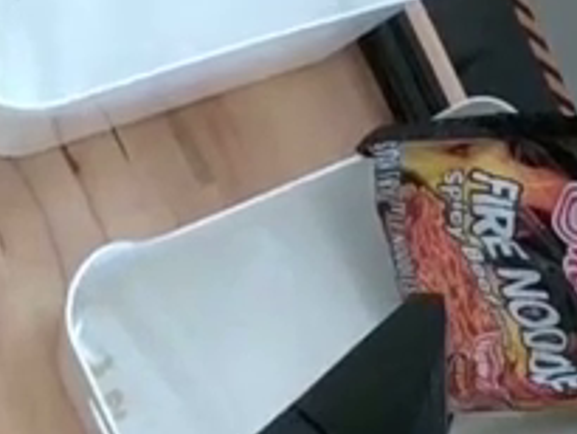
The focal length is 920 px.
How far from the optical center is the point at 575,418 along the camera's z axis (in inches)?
13.93

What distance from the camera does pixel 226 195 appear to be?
398 millimetres

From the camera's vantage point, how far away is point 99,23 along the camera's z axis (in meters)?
0.386

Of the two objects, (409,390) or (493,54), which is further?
(493,54)

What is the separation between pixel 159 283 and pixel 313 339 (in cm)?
6.8

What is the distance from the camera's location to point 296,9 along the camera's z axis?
429 mm

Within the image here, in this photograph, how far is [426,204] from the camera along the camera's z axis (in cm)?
34.4

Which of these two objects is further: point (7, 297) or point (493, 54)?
point (493, 54)

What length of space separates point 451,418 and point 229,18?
7.84 inches

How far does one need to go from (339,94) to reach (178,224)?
9.9cm

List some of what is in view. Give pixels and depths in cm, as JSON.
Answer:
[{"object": "dark Fire Noodle packet", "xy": [513, 257], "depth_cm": 31.8}]

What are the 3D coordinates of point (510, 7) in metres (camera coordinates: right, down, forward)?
(0.389, -0.366, 1.540)

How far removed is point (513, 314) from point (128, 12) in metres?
0.202

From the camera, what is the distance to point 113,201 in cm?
38.1

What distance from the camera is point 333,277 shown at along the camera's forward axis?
398mm

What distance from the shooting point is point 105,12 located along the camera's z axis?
1.273 feet

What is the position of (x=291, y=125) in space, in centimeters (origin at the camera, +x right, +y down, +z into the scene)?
(0.3, -4.1, 41.6)

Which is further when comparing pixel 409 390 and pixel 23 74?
pixel 23 74
